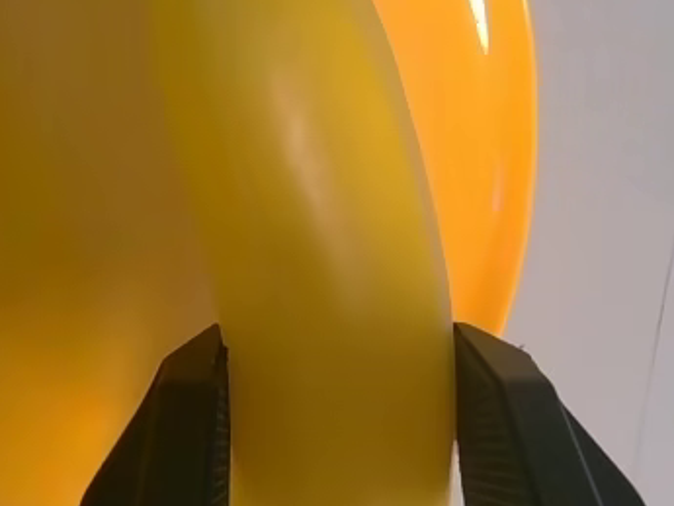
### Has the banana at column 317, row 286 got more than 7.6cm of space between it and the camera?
Yes

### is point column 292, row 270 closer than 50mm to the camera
No

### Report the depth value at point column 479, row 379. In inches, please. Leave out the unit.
4.3

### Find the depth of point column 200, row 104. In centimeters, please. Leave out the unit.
10.5

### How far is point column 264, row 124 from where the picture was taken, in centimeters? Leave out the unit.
10.2

